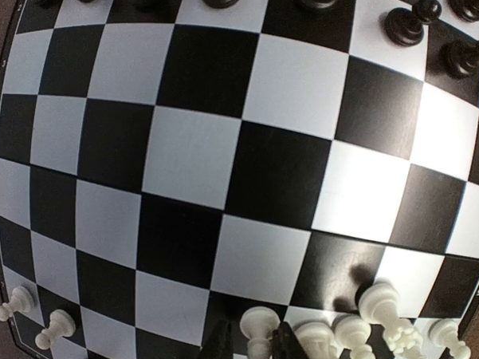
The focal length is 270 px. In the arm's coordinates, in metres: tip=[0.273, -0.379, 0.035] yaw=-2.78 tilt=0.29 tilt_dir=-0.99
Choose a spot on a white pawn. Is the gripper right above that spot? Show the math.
White pawn: at (261, 320)
Going straight down, the gripper lands at: (252, 333)
Offset right in the image ≈ 0.003 m
Offset up in the image ≈ 0.006 m
Image right, in the arm's axes = (cos(yaw), sin(yaw)) = (cos(-2.78), sin(-2.78)) = (-0.935, -0.354)
Image up, in the arm's axes = (-sin(yaw), cos(yaw)) = (0.354, -0.935)
Move = offset right × image right + offset up × image up = 0.003 × (-0.935, -0.354) + 0.006 × (0.354, -0.935) = (-0.001, -0.007) m
Target = tip + move = (0.273, -0.379) + (-0.001, -0.007) = (0.272, -0.386) m
Length of the move = √((-0.001)² + (-0.007)²) = 0.007 m
Lined up (within 0.02 m)? 0.007 < 0.02, so yes
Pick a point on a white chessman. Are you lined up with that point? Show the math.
White chessman: at (27, 304)
Going straight down, the gripper lands at: (252, 333)
Offset right in the image ≈ -0.126 m
Offset up in the image ≈ -0.010 m (as if seen from straight overhead; perspective puts the point's pixel above the landing spot)
Image right, in the arm's axes = (cos(yaw), sin(yaw)) = (cos(-2.78), sin(-2.78)) = (-0.935, -0.354)
Image up, in the arm's axes = (-sin(yaw), cos(yaw)) = (0.354, -0.935)
Move = offset right × image right + offset up × image up = -0.126 × (-0.935, -0.354) + (-0.010) × (0.354, -0.935) = (0.114, 0.054) m
Target = tip + move = (0.273, -0.379) + (0.114, 0.054) = (0.387, -0.325) m
Length of the move = √(0.114² + 0.054²) = 0.126 m
Lined up (within 0.02 m)? 0.126 ≥ 0.02, so no
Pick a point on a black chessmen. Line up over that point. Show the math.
Black chessmen: at (404, 29)
Going straight down, the gripper lands at: (252, 333)
Offset right in the image ≈ 0.053 m
Offset up in the image ≈ 0.112 m
Image right, in the arm's axes = (cos(yaw), sin(yaw)) = (cos(-2.78), sin(-2.78)) = (-0.935, -0.354)
Image up, in the arm's axes = (-sin(yaw), cos(yaw)) = (0.354, -0.935)
Move = offset right × image right + offset up × image up = 0.053 × (-0.935, -0.354) + 0.112 × (0.354, -0.935) = (-0.010, -0.123) m
Target = tip + move = (0.273, -0.379) + (-0.010, -0.123) = (0.263, -0.502) m
Length of the move = √((-0.010)² + (-0.123)²) = 0.123 m
Lined up before the move (within 0.02 m)? 0.123 ≥ 0.02, so no
